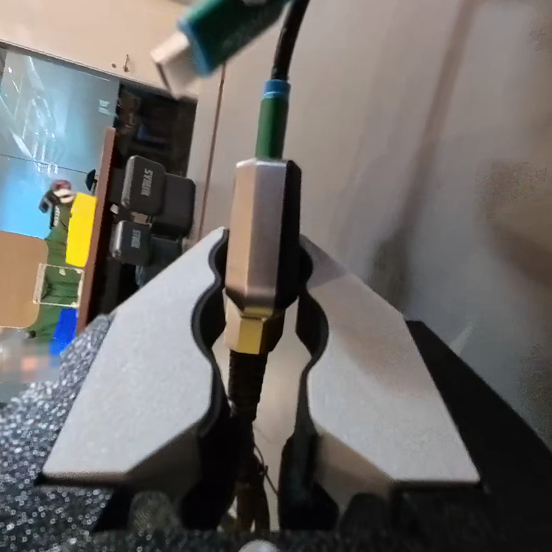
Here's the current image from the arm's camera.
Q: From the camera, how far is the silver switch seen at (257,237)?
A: That's 10 cm.
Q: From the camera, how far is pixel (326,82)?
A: That's 23 cm.
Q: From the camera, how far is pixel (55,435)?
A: That's 7 cm.
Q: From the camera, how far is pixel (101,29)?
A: That's 378 cm.
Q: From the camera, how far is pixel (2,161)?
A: That's 343 cm.
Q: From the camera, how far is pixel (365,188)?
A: That's 18 cm.
